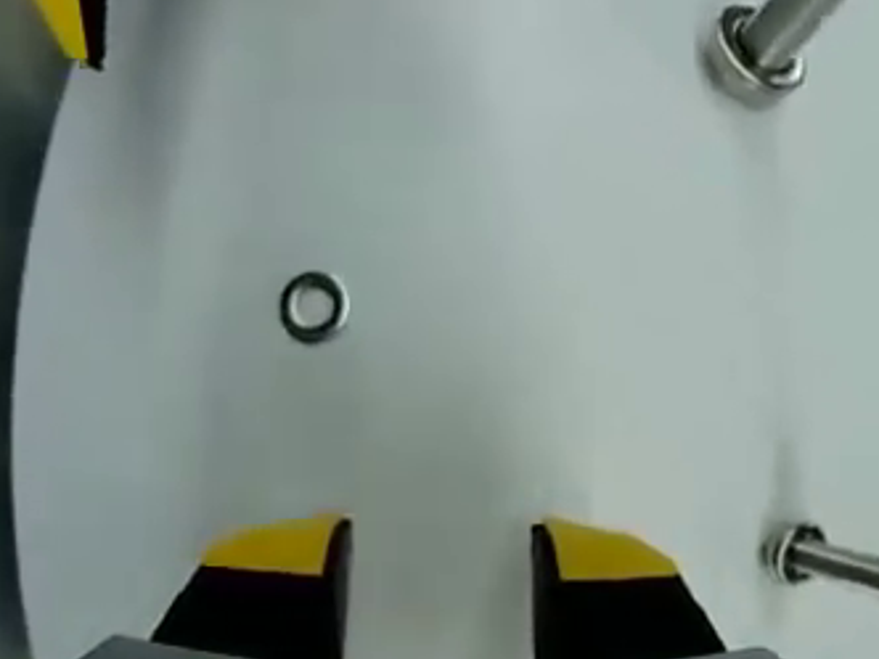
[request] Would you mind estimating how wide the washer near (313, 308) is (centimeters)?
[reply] The washer near (313, 308): about 1.9cm.
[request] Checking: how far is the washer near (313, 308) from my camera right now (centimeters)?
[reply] I'd say 15.0cm.
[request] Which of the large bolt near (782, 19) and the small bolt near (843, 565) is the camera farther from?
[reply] I think the large bolt.
